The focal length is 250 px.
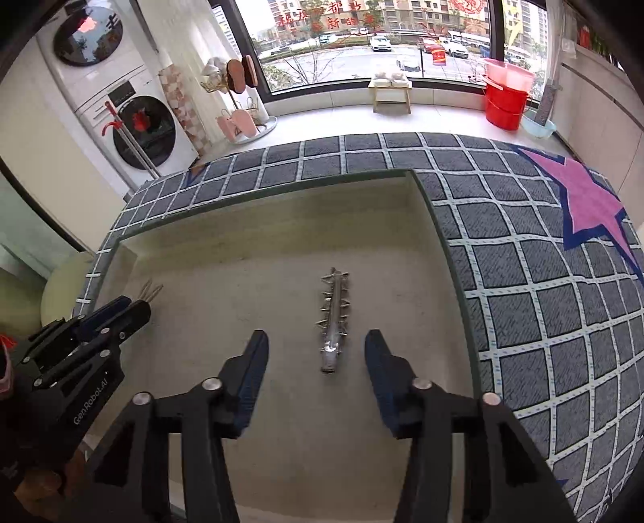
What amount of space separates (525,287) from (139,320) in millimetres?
274

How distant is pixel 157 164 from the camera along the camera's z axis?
1183 millimetres

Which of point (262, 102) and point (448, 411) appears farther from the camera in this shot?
point (262, 102)

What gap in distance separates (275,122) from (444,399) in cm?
186.7

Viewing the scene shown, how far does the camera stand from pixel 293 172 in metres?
0.23

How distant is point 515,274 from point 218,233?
0.23m

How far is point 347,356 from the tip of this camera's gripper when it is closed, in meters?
0.02

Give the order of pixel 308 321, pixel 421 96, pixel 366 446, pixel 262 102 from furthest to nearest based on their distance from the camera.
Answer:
pixel 262 102, pixel 421 96, pixel 308 321, pixel 366 446

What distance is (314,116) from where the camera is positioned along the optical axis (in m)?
1.47

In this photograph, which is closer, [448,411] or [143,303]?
[448,411]

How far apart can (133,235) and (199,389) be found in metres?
0.21

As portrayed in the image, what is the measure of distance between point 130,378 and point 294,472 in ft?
0.50

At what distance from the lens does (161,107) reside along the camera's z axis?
1.08 meters

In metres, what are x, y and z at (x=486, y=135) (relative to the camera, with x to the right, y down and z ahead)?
(1.026, -0.835, 1.041)

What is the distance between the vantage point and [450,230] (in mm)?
157

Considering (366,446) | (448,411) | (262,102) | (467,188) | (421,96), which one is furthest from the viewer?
(262,102)

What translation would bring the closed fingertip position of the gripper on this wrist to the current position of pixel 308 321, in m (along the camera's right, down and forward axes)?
(-0.005, -0.009, 0.016)

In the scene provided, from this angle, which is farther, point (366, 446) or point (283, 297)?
point (283, 297)

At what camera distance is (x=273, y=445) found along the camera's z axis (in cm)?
11.1

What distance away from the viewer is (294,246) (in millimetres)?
175

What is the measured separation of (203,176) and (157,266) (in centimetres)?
13.6

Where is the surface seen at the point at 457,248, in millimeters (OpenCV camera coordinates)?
(97, -18, 149)

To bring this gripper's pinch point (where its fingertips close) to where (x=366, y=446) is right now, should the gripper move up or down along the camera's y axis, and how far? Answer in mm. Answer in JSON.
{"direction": "down", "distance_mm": 51}

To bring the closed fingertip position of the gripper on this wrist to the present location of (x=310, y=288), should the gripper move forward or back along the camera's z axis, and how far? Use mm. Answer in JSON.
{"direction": "forward", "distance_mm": 26}

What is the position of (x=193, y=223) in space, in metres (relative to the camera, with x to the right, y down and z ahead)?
(-0.102, -0.043, 0.187)

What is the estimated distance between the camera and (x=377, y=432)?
0.10 m

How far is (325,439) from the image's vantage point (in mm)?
108
